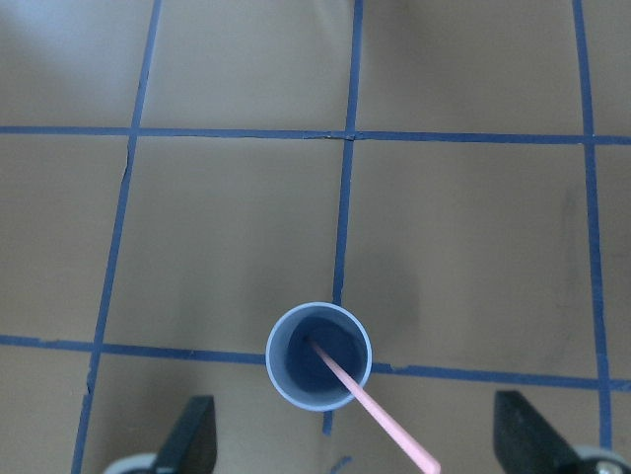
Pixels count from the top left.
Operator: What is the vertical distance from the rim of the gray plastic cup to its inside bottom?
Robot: approximately 10 centimeters
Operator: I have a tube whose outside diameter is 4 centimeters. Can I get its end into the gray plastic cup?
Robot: yes
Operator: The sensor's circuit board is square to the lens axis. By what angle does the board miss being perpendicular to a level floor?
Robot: approximately 76 degrees
